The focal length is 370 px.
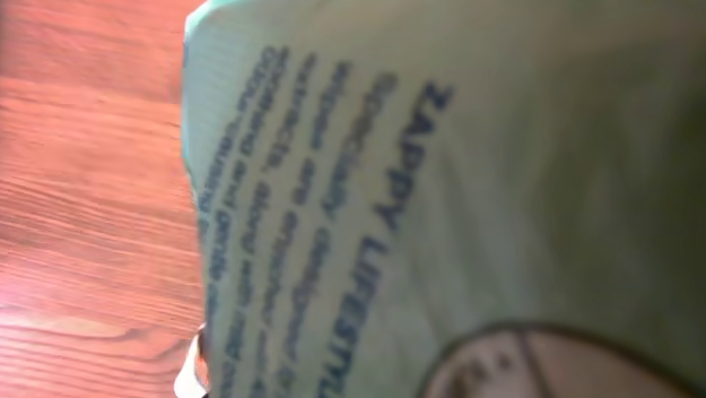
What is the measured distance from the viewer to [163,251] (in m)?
0.258

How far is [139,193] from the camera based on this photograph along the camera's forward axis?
0.255 m

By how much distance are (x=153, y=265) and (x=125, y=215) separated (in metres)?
0.040

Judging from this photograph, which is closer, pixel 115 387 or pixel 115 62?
pixel 115 62

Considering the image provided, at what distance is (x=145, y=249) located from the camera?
25.8 cm

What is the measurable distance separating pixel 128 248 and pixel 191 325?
0.071 m

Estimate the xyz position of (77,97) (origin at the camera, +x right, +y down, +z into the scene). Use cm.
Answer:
(-19.0, -7.0, 25.0)

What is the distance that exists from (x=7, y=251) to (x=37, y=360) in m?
0.083

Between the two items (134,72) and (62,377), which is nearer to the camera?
(134,72)

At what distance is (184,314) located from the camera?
26.2 centimetres

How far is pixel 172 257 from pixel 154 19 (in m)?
0.162

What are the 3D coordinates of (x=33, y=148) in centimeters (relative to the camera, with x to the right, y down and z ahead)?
(-22.4, -3.5, 25.4)

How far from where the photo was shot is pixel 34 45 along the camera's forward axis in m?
0.248

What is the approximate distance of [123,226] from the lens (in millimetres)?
257

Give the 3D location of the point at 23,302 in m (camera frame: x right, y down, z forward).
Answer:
(-0.241, 0.076, 0.265)

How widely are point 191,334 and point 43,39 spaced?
227mm

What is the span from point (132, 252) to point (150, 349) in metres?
0.073

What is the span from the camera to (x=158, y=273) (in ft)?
0.851

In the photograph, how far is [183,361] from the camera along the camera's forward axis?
26.5cm

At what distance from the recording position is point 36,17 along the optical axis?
24.6 cm
